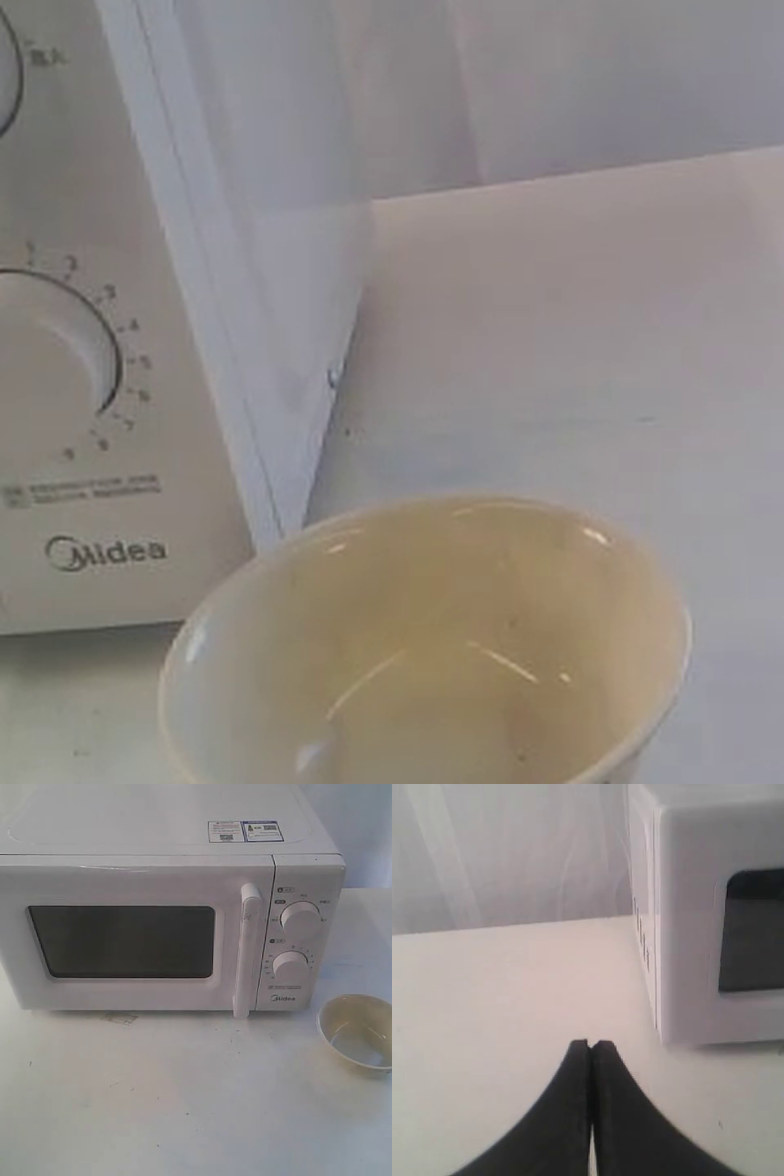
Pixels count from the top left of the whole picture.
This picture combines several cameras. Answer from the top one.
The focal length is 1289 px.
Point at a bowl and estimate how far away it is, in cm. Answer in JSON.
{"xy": [428, 667], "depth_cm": 38.0}
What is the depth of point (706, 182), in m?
0.716
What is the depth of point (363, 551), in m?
0.368
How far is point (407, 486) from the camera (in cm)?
49.8
